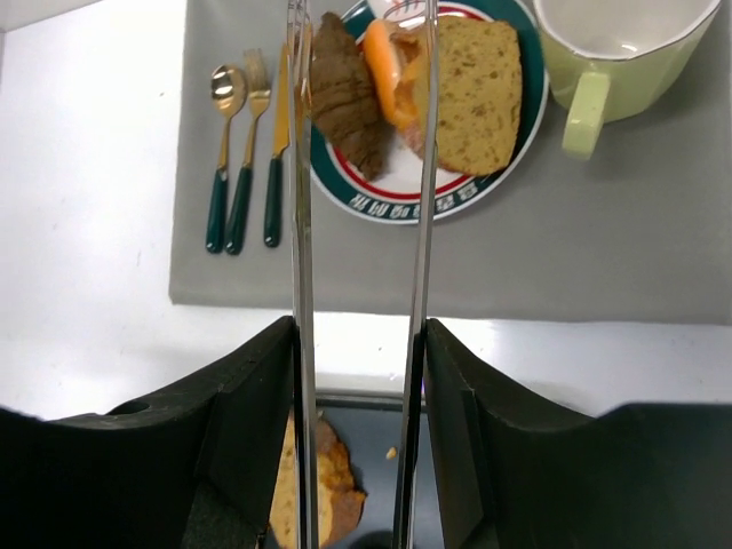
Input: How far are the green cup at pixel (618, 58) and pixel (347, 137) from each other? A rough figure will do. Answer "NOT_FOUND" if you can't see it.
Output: 192 mm
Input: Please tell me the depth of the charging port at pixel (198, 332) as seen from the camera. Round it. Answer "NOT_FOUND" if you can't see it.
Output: NOT_FOUND
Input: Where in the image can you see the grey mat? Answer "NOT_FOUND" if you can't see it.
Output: (515, 253)
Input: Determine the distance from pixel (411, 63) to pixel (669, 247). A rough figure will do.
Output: 208 mm
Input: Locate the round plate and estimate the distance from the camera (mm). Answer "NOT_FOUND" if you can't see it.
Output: (395, 206), 349 mm
